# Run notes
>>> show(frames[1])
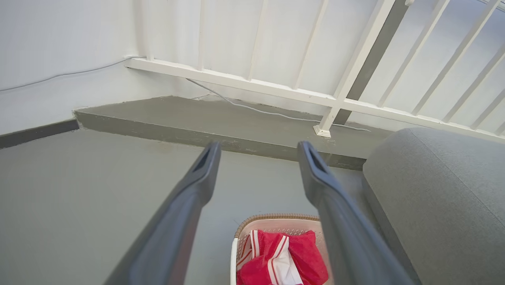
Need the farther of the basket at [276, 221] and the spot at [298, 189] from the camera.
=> the spot at [298, 189]
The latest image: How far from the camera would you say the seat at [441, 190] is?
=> 42.9 cm
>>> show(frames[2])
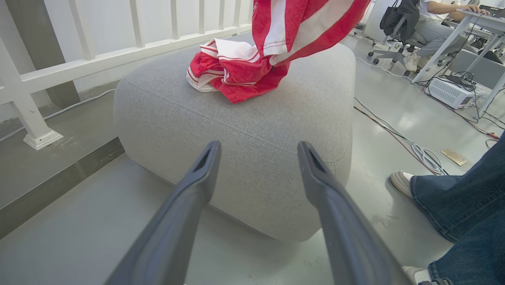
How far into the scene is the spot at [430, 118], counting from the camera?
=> 133.4 cm
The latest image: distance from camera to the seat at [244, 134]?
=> 34.1 cm
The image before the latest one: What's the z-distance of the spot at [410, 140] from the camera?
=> 55.1 cm
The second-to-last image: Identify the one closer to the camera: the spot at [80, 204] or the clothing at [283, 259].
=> the clothing at [283, 259]
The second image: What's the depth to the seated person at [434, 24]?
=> 179.2 cm
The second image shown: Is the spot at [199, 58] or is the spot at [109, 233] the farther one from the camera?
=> the spot at [109, 233]
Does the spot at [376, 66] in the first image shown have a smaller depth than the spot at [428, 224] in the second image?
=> no
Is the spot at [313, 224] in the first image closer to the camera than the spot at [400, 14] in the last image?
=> yes
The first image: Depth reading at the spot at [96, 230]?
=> 46.2 cm
